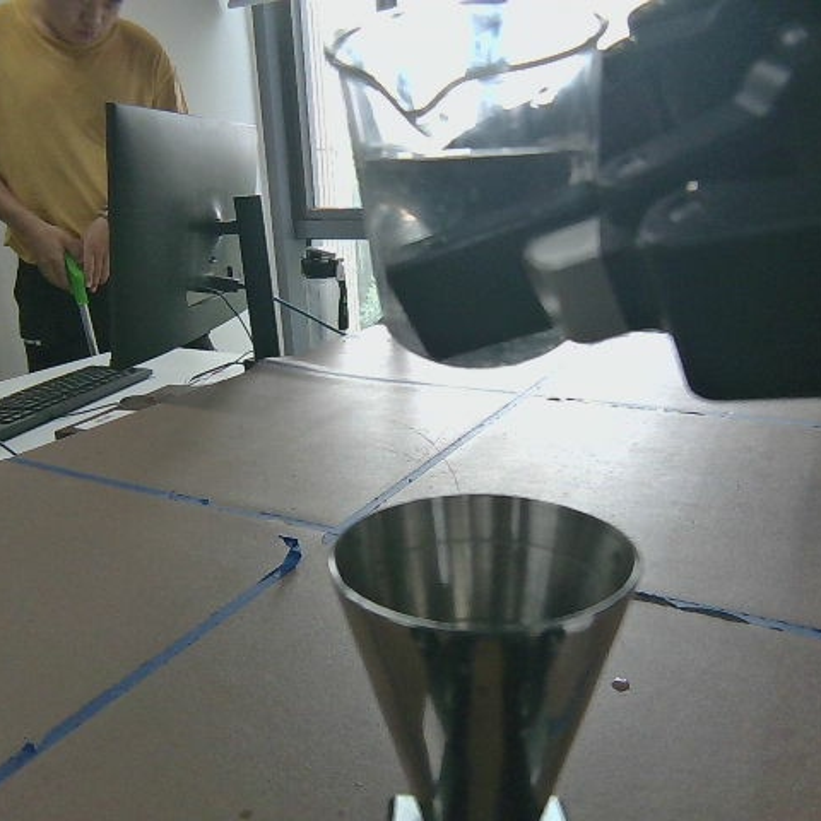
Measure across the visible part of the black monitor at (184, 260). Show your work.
Actual size: about 31.3 cm
Endpoints: (183, 114), (186, 343)
Size in the image = sqrt((186 - 183)^2 + (343 - 114)^2) = 229 px
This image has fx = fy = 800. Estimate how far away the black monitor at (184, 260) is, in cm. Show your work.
Depth = focal length * actual size / size in the image = 800 * 31.3 / 229 = 109.3 cm
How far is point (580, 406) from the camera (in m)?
0.906
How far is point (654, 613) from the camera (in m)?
0.487
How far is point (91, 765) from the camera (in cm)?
37.9
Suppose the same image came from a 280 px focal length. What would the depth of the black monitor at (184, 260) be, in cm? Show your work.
Depth = focal length * actual size / size in the image = 280 * 31.3 / 229 = 38.3 cm
